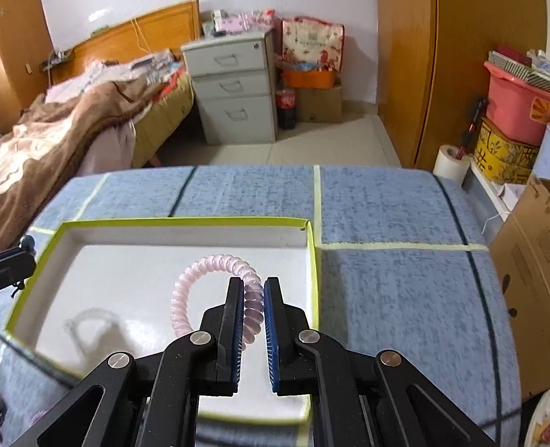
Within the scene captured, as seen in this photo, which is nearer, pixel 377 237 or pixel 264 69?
pixel 377 237

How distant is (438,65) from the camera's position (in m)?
0.621

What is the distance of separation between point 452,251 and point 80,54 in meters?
2.338

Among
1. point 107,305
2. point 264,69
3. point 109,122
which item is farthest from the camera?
point 264,69

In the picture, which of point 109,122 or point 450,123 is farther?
point 450,123

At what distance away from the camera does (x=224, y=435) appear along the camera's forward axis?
12.8 centimetres

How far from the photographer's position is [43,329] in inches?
6.68

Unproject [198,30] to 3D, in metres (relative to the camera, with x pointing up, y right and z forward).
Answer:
(1.133, -0.422, 1.199)

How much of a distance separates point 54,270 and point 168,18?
1.633 metres

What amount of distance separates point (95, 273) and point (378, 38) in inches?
66.90

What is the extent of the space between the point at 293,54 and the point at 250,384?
1491 mm

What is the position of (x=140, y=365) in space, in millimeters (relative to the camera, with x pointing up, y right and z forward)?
(-42, -38, 61)

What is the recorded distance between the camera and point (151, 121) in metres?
0.908

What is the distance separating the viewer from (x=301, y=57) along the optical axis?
1.232m

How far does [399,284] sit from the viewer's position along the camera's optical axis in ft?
0.648

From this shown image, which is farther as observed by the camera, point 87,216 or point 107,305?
point 87,216

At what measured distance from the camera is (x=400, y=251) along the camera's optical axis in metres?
0.218

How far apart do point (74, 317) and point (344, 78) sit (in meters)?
1.709

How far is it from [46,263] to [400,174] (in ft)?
1.383

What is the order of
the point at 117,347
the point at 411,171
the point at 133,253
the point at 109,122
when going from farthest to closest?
1. the point at 109,122
2. the point at 411,171
3. the point at 133,253
4. the point at 117,347

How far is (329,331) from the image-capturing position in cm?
17.8

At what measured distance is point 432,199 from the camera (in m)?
0.259

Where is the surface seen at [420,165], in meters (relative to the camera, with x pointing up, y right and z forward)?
(0.225, 0.579, 0.913)
